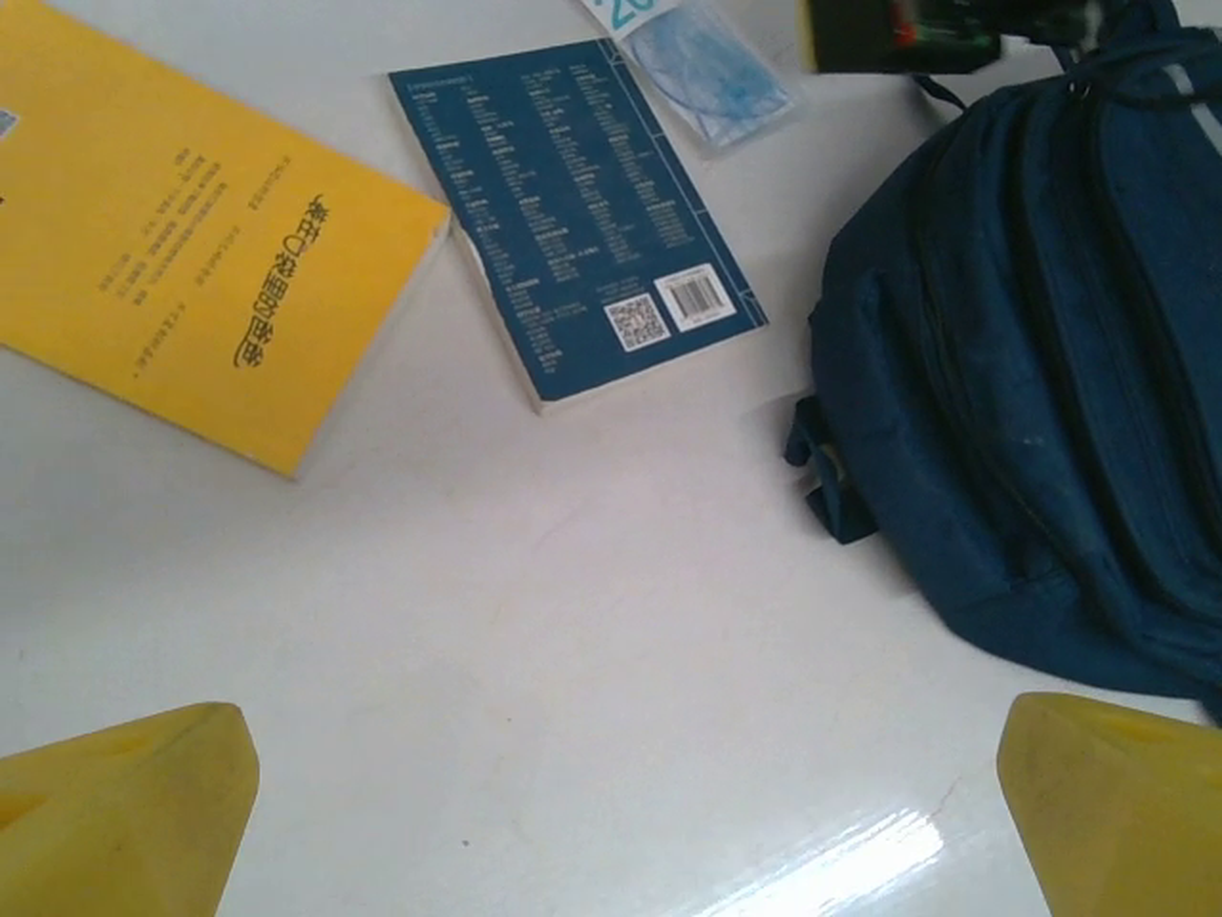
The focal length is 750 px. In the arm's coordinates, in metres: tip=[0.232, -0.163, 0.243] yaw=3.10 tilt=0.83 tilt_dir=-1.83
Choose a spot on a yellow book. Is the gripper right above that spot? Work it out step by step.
Yellow book: at (193, 251)
Going straight down, the gripper lands at: (497, 724)
Offset right in the image ≈ -0.140 m
Offset up in the image ≈ 0.191 m
Image right, in the arm's axes = (cos(yaw), sin(yaw)) = (cos(3.10), sin(3.10)) = (-0.999, 0.042)
Image up, in the arm's axes = (-sin(yaw), cos(yaw)) = (-0.042, -0.999)
Move = offset right × image right + offset up × image up = -0.140 × (-0.999, 0.042) + 0.191 × (-0.042, -0.999) = (0.132, -0.197) m
New position = tip + move = (0.232, -0.163) + (0.132, -0.197) = (0.364, -0.360) m
Length of the move = √(0.132² + (-0.197)²) = 0.237 m
Lined up (within 0.02 m)? 0.237 ≥ 0.02, so no
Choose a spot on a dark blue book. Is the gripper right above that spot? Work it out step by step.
Dark blue book: at (575, 218)
Going straight down, the gripper lands at: (497, 724)
Offset right in the image ≈ 0.025 m
Offset up in the image ≈ 0.234 m
Image right, in the arm's axes = (cos(yaw), sin(yaw)) = (cos(3.10), sin(3.10)) = (-0.999, 0.042)
Image up, in the arm's axes = (-sin(yaw), cos(yaw)) = (-0.042, -0.999)
Move = offset right × image right + offset up × image up = 0.025 × (-0.999, 0.042) + 0.234 × (-0.042, -0.999) = (-0.035, -0.233) m
New position = tip + move = (0.232, -0.163) + (-0.035, -0.233) = (0.197, -0.396) m
Length of the move = √((-0.035)² + (-0.233)²) = 0.236 m
Lined up (within 0.02 m)? 0.236 ≥ 0.02, so no
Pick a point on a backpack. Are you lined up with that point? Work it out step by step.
Backpack: at (1032, 344)
Going straight down, the gripper lands at: (497, 724)
Offset right in the image ≈ 0.205 m
Offset up in the image ≈ 0.147 m
Image right, in the arm's axes = (cos(yaw), sin(yaw)) = (cos(3.10), sin(3.10)) = (-0.999, 0.042)
Image up, in the arm's axes = (-sin(yaw), cos(yaw)) = (-0.042, -0.999)
Move = offset right × image right + offset up × image up = 0.205 × (-0.999, 0.042) + 0.147 × (-0.042, -0.999) = (-0.211, -0.138) m
New position = tip + move = (0.232, -0.163) + (-0.211, -0.138) = (0.021, -0.301) m
Length of the move = √((-0.211)² + (-0.138)²) = 0.252 m
Lined up (within 0.02 m)? 0.252 ≥ 0.02, so no
